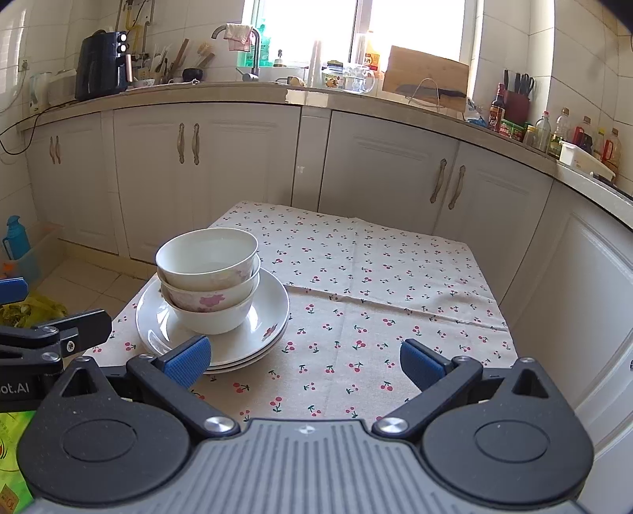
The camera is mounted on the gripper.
(1) Work out how far the bowls at (210, 285) is from the camera's viewpoint. [cm] A rough figure will do. Leave out the unit.
Solution: 26
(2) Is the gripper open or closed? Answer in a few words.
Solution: It is open
(3) What distance is the spot at (272, 83) from the camera at? [cm] A rough figure will do. Leave out the unit.
Solution: 69
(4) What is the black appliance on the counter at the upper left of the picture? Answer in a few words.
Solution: An air fryer
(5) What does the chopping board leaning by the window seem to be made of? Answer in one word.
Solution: Wood
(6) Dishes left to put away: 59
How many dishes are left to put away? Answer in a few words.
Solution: 59 dishes
